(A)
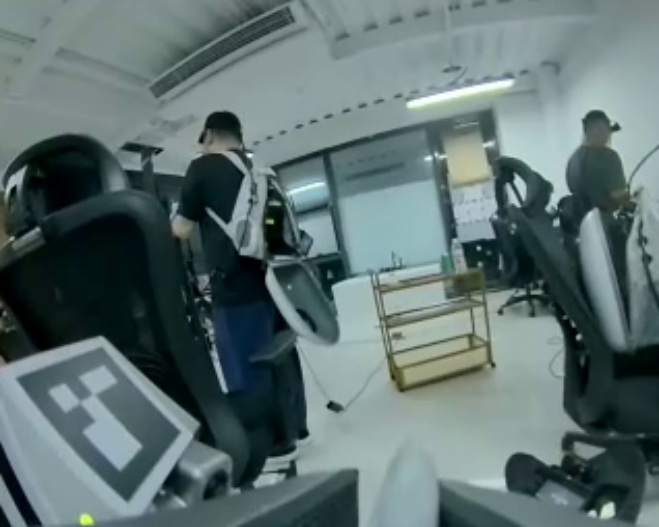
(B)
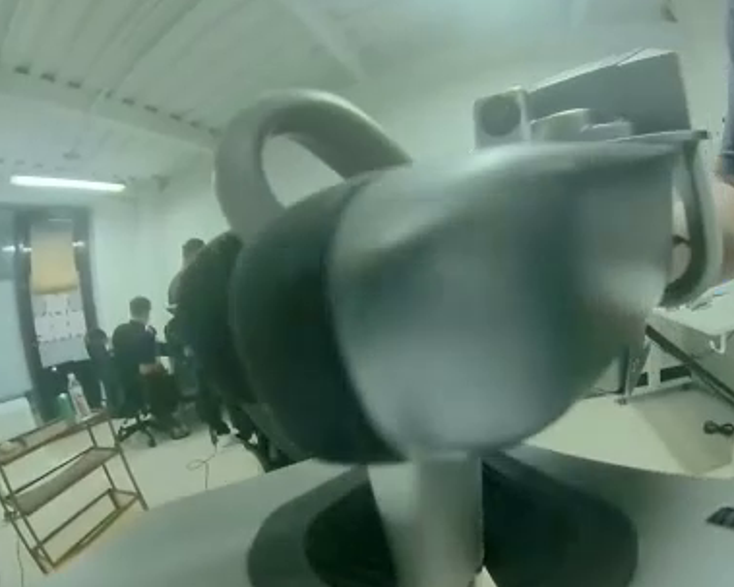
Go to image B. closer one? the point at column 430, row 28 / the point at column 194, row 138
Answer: The point at column 430, row 28
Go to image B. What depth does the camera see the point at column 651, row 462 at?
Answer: 2.8 feet
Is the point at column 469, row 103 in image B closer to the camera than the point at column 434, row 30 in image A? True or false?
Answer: True
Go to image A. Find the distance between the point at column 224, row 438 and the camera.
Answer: 1.9 feet
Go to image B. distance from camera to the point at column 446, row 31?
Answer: 5.8 feet
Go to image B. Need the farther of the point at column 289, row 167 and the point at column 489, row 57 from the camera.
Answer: The point at column 289, row 167
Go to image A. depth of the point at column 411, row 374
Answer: 6.1 feet
